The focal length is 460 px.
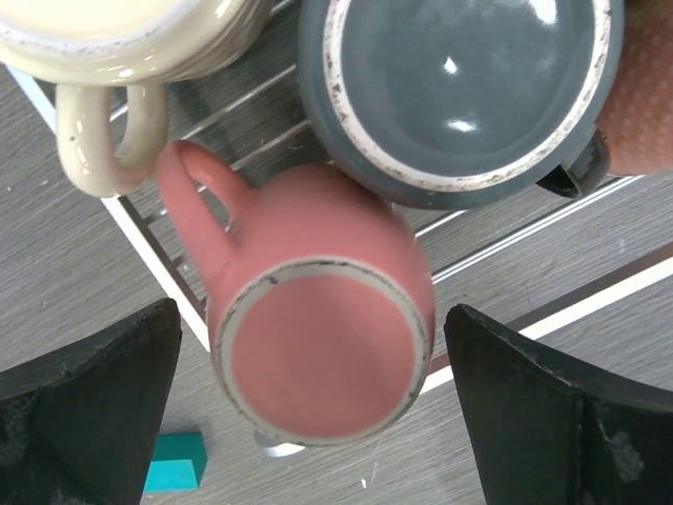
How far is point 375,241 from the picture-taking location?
0.400 feet

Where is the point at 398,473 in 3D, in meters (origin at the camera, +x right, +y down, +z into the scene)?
(0.043, 0.155, 0.316)

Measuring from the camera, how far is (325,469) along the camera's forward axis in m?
0.313

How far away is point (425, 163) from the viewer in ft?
0.397

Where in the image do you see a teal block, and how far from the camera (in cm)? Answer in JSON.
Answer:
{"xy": [175, 463], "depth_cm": 27.9}

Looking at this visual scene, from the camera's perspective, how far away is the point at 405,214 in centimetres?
26.0

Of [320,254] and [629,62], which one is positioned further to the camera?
[629,62]

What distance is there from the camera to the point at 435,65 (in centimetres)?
11.6

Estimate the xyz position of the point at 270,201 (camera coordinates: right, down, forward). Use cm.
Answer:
(-2.1, -1.6, 14.2)

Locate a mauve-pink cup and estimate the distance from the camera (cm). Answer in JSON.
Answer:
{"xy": [322, 341], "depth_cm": 11.7}

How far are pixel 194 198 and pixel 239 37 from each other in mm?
54

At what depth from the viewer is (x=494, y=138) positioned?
0.392 ft

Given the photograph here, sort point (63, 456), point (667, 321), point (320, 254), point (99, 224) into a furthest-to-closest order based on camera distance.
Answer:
point (667, 321) > point (99, 224) > point (320, 254) > point (63, 456)

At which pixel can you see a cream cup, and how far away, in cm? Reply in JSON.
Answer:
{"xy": [106, 36], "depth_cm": 11.3}

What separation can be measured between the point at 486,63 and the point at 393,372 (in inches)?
3.24

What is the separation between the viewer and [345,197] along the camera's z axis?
0.451 feet

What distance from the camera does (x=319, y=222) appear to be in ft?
0.405

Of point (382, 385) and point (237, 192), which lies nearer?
point (382, 385)

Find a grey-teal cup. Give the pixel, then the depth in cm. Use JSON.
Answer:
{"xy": [463, 88], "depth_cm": 11.7}

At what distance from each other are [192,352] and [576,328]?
0.788 ft

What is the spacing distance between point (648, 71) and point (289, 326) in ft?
0.417
